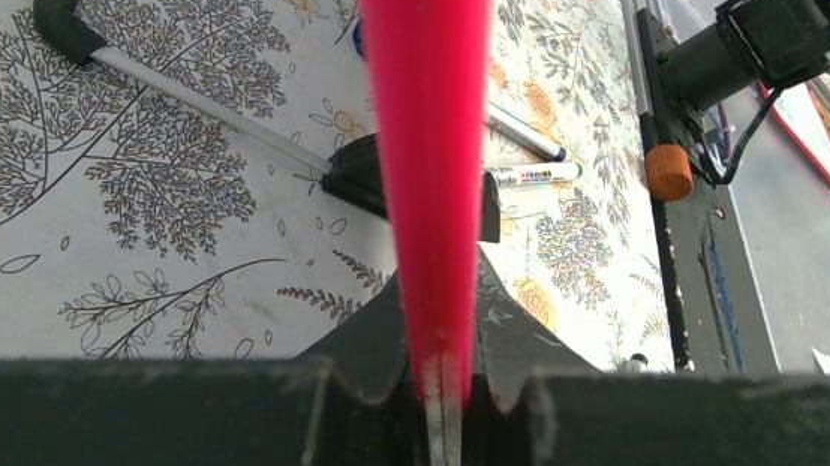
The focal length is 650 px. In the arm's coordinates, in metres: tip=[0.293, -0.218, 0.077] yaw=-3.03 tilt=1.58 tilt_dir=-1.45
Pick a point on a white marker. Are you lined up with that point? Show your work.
White marker: pixel (520, 176)
Where the gripper would land, going straight down: (287, 355)
Error right in the image ≈ 0.107 m
Error up in the image ≈ 0.130 m
Image right, in the arm's axes = (cos(yaw), sin(yaw)) = (cos(-3.03), sin(-3.03)) = (-0.994, -0.111)
Image up, in the arm's axes = (-sin(yaw), cos(yaw)) = (0.111, -0.994)
Move = error right × image right + error up × image up = 0.107 × (-0.994, -0.111) + 0.130 × (0.111, -0.994) = (-0.092, -0.141) m
New position = tip + move = (0.293, -0.218) + (-0.092, -0.141) = (0.201, -0.359) m
Distance to move = √((-0.092)² + (-0.141)²) = 0.168 m
Lined up (within 0.02 m)? 0.168 ≥ 0.02, so no
